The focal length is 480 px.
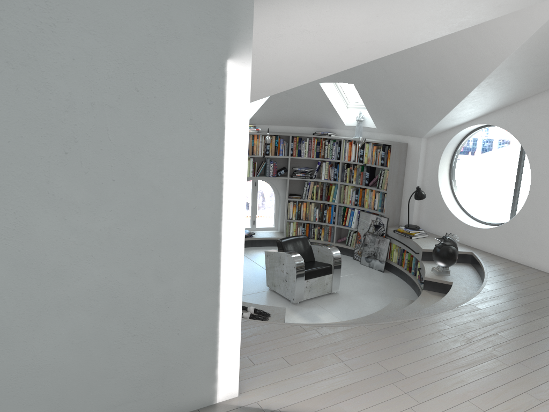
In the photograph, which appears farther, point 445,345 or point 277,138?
point 277,138

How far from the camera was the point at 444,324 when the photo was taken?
14.6ft

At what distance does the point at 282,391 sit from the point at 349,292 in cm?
362

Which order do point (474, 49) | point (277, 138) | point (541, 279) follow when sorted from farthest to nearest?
1. point (277, 138)
2. point (541, 279)
3. point (474, 49)

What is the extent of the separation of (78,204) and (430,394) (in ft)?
8.80

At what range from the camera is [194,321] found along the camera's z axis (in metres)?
2.94

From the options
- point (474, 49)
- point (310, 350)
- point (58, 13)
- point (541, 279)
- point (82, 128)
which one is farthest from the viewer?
point (541, 279)

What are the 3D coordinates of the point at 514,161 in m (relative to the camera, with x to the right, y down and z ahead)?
(12.25, -1.55, 24.22)

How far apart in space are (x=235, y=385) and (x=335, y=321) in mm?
2902

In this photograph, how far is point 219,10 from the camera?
2630mm

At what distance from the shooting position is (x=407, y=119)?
7.06 metres

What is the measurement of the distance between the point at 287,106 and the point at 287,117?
372 millimetres

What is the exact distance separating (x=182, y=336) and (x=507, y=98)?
5.05 metres

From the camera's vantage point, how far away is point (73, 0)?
2.25m

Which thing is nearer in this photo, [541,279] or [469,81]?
[469,81]

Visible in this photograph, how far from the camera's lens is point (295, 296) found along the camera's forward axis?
6253mm

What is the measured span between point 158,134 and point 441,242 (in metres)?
4.63

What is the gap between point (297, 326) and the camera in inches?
167

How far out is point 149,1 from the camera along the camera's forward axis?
2432mm

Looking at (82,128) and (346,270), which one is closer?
(82,128)

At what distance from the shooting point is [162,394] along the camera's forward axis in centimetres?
293

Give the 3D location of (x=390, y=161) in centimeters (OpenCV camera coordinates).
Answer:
(184, -48, 755)

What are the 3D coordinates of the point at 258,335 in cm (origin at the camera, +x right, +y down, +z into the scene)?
(-14, 123, 407)
